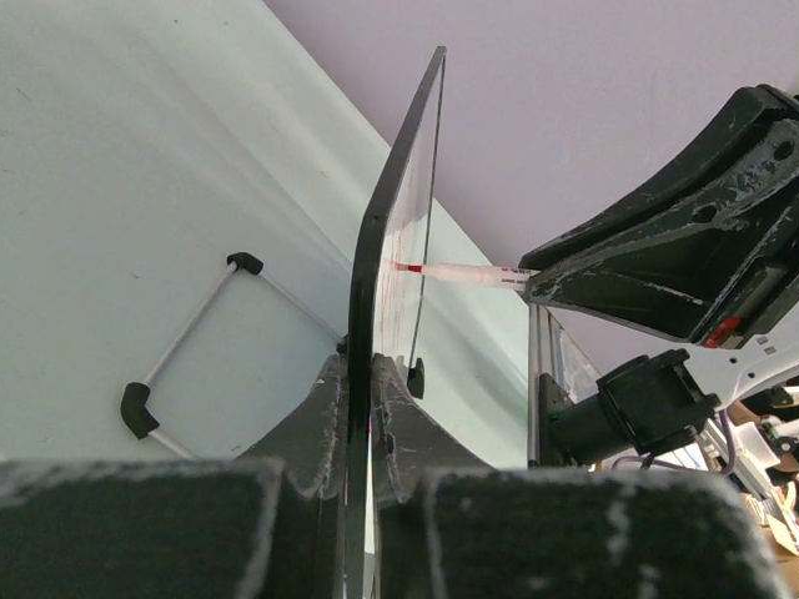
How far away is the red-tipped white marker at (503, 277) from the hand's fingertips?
I estimate 0.129 m.
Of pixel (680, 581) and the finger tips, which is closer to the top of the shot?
The finger tips are nearer the top of the shot than pixel (680, 581).
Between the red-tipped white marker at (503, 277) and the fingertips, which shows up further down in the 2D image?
In the 2D image, the fingertips appear further down.
